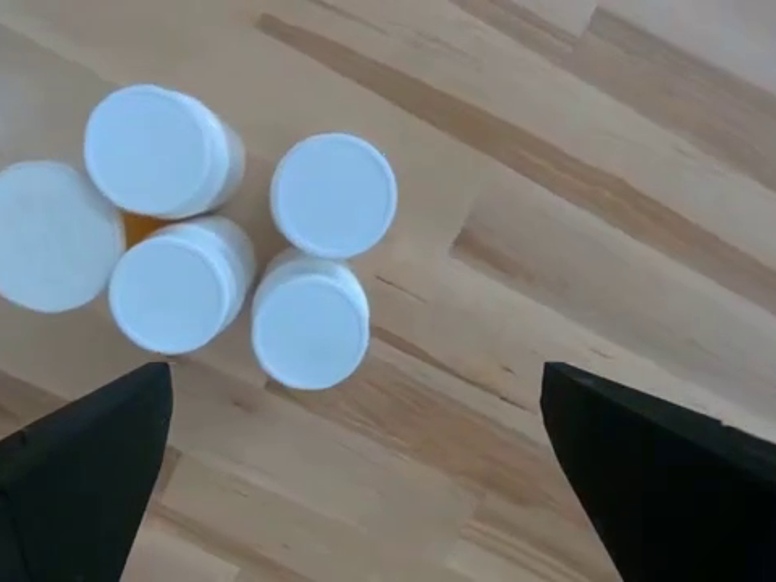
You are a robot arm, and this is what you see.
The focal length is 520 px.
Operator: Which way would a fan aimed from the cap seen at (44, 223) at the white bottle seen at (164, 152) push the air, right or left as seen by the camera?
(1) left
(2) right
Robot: 2
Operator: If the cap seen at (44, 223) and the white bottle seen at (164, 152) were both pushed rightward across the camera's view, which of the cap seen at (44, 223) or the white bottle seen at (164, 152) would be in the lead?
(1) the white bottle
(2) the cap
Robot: 1
